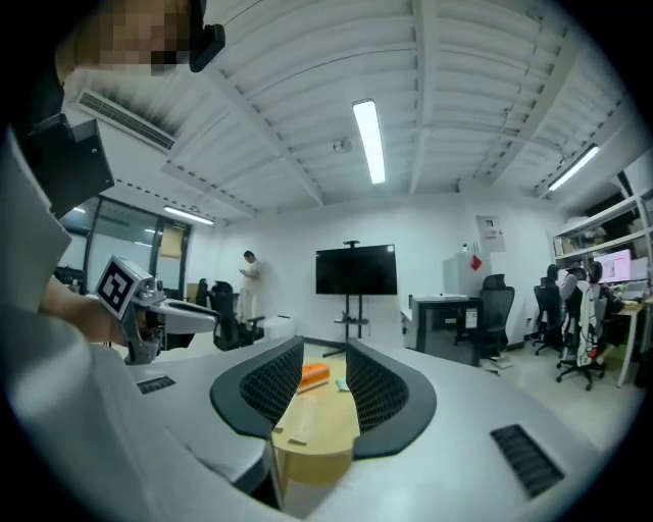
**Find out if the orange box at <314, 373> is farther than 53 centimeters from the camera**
yes

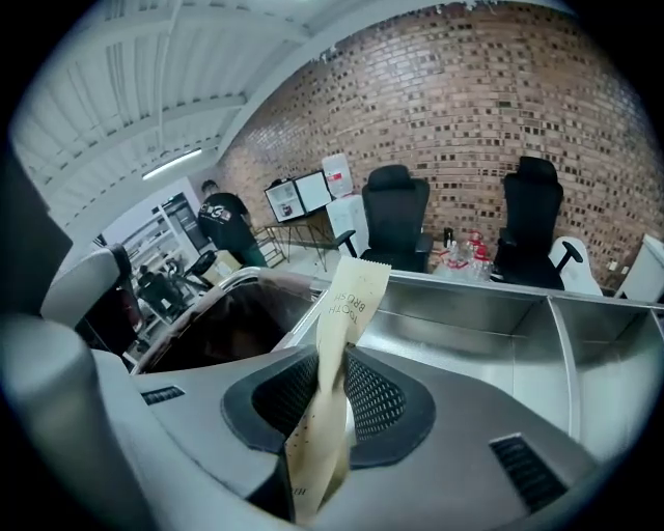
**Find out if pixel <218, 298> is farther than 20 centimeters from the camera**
yes

